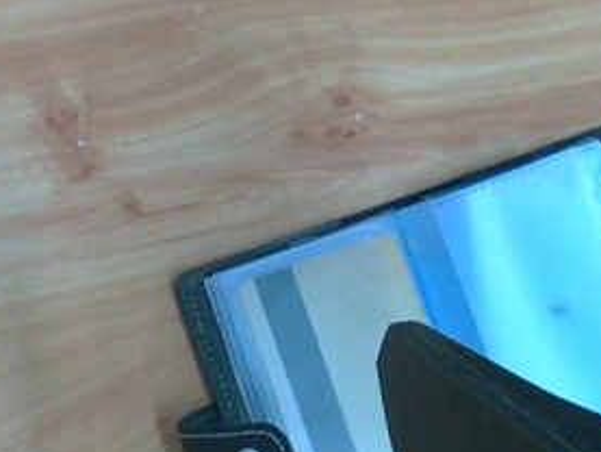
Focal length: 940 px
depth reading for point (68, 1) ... 0.300 meters
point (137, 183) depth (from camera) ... 0.300 meters
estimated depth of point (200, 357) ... 0.295 meters
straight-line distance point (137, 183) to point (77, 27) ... 0.055 meters
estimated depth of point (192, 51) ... 0.309 meters
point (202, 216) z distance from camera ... 0.304 meters
